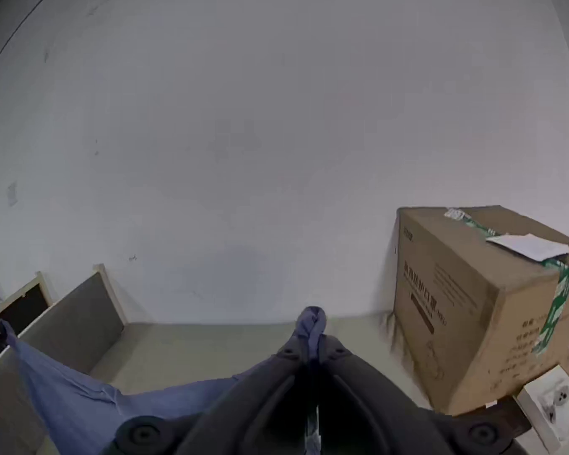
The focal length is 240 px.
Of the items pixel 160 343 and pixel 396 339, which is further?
pixel 160 343

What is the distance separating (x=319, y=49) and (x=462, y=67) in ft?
1.962

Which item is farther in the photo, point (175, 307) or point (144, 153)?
point (175, 307)

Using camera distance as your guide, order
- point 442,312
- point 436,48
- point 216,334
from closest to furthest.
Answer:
point 442,312
point 436,48
point 216,334

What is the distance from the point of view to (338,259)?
3.169ft

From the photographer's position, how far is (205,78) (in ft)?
2.604

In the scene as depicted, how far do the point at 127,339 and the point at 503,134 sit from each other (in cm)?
212.1

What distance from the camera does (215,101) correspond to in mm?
819

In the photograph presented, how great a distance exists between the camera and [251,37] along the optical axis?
2.390 ft

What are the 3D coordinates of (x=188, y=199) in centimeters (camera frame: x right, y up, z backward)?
(-40.1, 12.0, -94.5)

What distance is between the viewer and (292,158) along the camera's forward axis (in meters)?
0.862

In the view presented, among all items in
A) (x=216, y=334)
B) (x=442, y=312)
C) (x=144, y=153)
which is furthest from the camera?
(x=216, y=334)

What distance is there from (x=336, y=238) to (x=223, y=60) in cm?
84.8

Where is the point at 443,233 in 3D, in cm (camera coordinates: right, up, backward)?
(46.7, -1.2, -59.9)

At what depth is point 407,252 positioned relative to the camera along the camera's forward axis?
32.25 inches

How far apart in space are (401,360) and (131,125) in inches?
58.05

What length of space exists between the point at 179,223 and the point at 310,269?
0.600 meters

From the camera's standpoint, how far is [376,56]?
2.306 ft

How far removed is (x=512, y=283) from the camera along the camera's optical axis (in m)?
0.309

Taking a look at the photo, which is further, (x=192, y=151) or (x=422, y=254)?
(x=192, y=151)

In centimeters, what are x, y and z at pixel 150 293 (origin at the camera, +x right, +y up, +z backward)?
(-71.7, -33.8, -111.4)

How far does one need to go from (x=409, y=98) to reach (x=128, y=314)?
1787mm

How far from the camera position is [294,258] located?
0.981 meters
